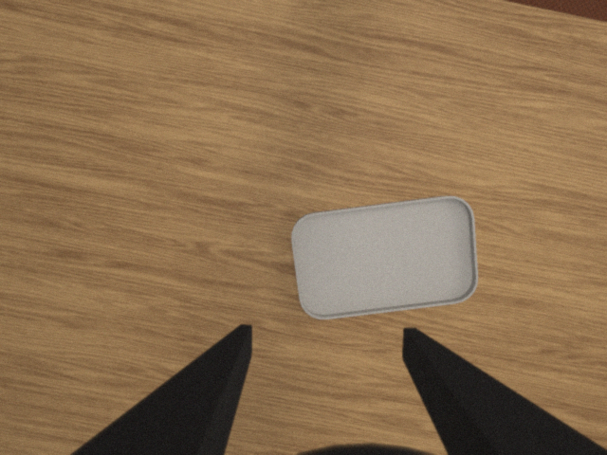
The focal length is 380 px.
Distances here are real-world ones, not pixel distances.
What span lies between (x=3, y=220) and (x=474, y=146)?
529mm

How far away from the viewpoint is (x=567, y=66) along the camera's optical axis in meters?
0.40

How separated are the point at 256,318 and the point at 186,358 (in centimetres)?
9.7

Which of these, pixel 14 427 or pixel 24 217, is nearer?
pixel 24 217

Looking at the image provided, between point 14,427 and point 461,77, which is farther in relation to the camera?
point 14,427

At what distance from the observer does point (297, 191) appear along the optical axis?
16.46 inches

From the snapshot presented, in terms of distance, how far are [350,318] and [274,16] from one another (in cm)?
33.9

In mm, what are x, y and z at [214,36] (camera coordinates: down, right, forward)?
(-200, -93, 395)

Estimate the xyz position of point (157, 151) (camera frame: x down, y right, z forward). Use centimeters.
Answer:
(-8.3, -15.9, 41.2)

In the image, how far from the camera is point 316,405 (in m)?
0.45

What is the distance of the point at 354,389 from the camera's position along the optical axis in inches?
17.75

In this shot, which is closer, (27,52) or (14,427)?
(27,52)

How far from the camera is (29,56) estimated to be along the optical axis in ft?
1.31

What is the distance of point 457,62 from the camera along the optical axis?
39.9 cm

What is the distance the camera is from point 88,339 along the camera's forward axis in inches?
17.40

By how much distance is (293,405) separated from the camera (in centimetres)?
45.4

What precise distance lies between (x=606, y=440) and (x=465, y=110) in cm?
43.6
